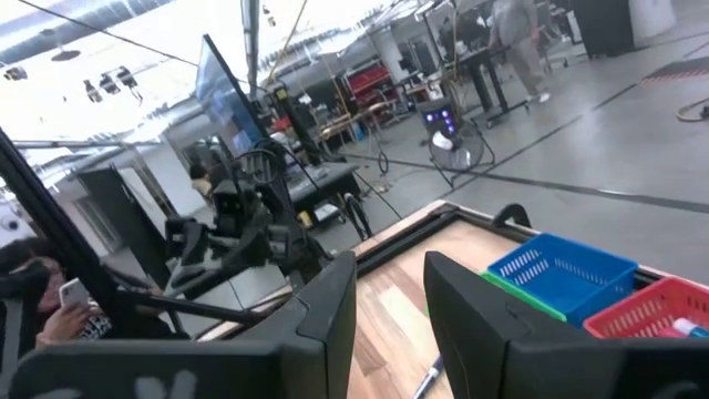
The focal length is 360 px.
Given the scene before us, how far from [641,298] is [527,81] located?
484.3 centimetres

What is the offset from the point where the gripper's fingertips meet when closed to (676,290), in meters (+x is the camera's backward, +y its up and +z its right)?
(-0.265, -0.075, 0.326)

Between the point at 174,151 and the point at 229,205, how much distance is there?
376.9 centimetres

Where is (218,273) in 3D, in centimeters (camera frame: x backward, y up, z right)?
(-116.0, -23.1, -44.2)

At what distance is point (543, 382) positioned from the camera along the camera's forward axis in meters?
0.050

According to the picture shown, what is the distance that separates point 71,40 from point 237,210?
3692 mm

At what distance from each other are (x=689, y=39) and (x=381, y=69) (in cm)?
352.0

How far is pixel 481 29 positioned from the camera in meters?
4.185

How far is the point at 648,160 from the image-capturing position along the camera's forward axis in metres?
2.349

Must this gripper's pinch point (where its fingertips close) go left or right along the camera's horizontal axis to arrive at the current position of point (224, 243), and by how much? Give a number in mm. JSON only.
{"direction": "left", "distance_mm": 203}

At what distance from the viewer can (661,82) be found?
3415 millimetres

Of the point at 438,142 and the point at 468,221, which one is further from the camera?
the point at 438,142

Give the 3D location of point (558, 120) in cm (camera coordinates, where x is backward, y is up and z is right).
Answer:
(-370.4, 84.4, 210.9)

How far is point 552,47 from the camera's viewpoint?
15.009 ft

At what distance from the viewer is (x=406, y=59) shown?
4465 mm

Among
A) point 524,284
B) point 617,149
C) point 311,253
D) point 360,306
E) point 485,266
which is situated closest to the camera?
point 524,284

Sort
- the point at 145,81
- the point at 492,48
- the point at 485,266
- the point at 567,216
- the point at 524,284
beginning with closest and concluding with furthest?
the point at 524,284 → the point at 485,266 → the point at 567,216 → the point at 145,81 → the point at 492,48

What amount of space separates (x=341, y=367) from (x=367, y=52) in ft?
15.412

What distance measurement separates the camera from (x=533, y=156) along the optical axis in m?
3.235

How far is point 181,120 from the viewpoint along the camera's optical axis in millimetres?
3775

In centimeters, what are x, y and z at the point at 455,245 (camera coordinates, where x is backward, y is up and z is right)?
(-75.5, -9.2, 21.1)

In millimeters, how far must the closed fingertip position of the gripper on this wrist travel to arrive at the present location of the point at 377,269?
719

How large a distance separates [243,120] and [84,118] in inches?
137.82

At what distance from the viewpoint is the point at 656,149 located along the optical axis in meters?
2.431

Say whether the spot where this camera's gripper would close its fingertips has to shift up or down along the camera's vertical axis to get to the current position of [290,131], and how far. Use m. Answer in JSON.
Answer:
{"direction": "up", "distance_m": 0.348}

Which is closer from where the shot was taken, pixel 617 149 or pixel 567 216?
pixel 567 216

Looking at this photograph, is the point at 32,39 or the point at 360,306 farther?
the point at 32,39
